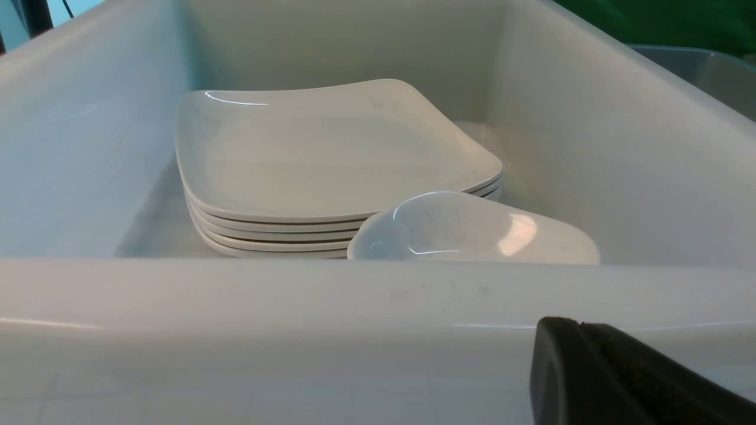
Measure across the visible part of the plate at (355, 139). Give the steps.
Actual size ≈ 23.6 cm
Edges: (178, 162), (477, 143)
Size in the image = sqrt((477 - 178)^2 + (162 - 143)^2) = 300 px
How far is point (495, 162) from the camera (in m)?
0.407
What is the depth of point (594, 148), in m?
0.380
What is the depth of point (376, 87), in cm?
55.9
